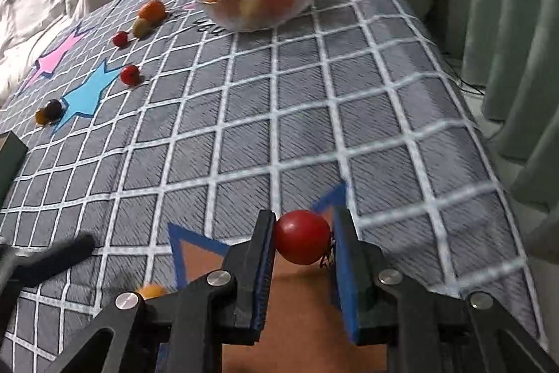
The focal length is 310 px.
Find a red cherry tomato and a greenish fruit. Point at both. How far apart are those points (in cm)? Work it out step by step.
Red cherry tomato: pixel (302, 237), depth ~ 11.8 cm
Greenish fruit: pixel (141, 27), depth ~ 34.3 cm
Offset across the image ~ 28.4 cm
Depth offset = 34.3 - 11.8 = 22.5 cm
Total distance = sqrt(offset across the image**2 + depth offset**2) = sqrt(28.4**2 + 22.5**2) = 36.2 cm
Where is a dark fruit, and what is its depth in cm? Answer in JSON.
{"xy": [54, 108], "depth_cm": 28.7}
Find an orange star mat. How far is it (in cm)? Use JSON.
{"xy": [305, 341], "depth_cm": 11.4}
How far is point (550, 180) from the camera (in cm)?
50.7
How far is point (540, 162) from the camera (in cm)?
50.3
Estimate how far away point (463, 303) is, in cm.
6.7
